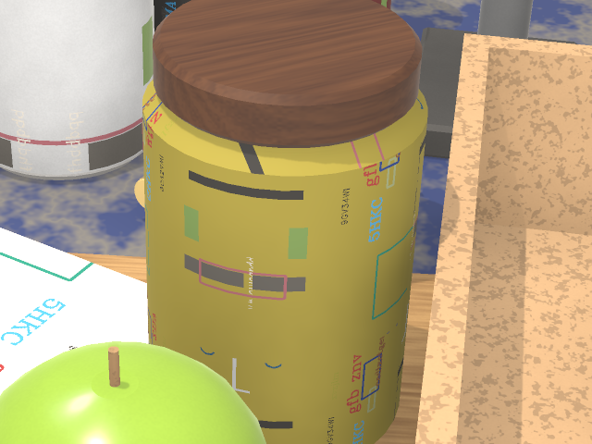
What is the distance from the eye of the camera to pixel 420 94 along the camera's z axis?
1.247 feet

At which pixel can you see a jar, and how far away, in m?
(287,205), 0.349 m

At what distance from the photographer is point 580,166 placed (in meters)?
0.501

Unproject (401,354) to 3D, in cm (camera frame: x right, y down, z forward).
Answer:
(3.1, 3.9, 40.9)

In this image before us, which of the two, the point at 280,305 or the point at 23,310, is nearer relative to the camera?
the point at 280,305

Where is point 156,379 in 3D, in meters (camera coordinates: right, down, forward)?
(-0.033, 0.037, 0.331)

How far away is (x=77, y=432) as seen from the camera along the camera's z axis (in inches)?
12.44

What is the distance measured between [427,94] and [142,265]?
0.508ft

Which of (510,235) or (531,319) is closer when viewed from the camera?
(531,319)

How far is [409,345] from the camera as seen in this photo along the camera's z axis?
0.460 meters

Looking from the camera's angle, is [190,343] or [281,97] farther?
[190,343]

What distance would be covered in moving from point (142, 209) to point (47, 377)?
7.74 inches

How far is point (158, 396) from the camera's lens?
0.326m

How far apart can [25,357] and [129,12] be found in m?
0.140

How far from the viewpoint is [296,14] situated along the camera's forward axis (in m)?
0.377

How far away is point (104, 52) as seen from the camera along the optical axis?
0.514 m

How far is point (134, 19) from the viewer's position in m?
0.519

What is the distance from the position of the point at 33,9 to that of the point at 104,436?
22.5cm
